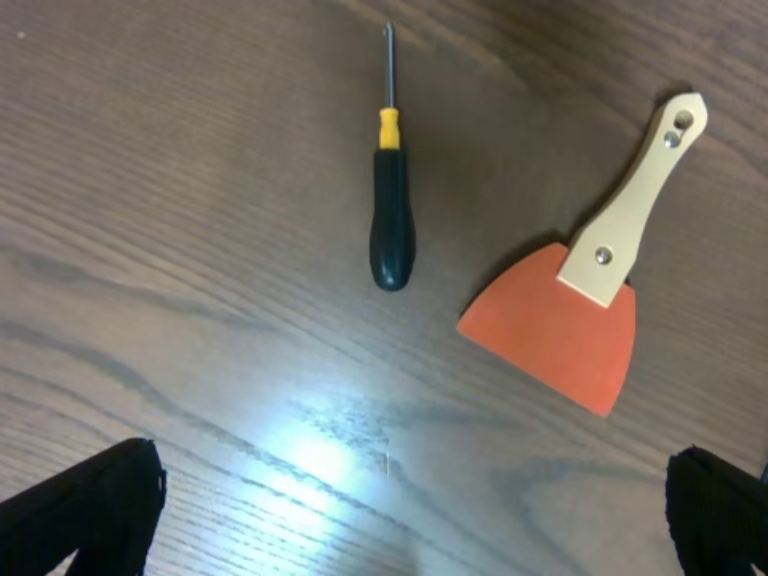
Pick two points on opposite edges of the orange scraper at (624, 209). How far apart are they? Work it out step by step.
Real size ~ 17.9 cm
Endpoints: (529, 374), (692, 93)
Apparent size = sqrt((692 - 529)**2 + (374 - 93)**2) = 325 px
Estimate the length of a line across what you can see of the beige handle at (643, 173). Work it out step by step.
Real size ~ 12.3 cm
Endpoints: (582, 291), (685, 94)
Apparent size = sqrt((685 - 582)**2 + (291 - 94)**2) = 222 px
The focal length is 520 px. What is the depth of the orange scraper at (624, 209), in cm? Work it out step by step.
Depth = focal length * real size / apparent size = 520 * 17.9 / 325 = 28.6 cm
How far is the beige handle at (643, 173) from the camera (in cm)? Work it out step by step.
Depth = focal length * real size / apparent size = 520 * 12.3 / 222 = 28.8 cm
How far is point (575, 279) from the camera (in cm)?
28.4
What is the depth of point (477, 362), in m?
0.298
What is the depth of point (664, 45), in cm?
29.9
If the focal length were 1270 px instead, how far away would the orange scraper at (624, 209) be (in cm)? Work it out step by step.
Depth = focal length * real size / apparent size = 1270 * 17.9 / 325 = 69.9 cm
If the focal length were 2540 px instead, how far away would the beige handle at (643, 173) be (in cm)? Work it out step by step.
Depth = focal length * real size / apparent size = 2540 * 12.3 / 222 = 140.7 cm
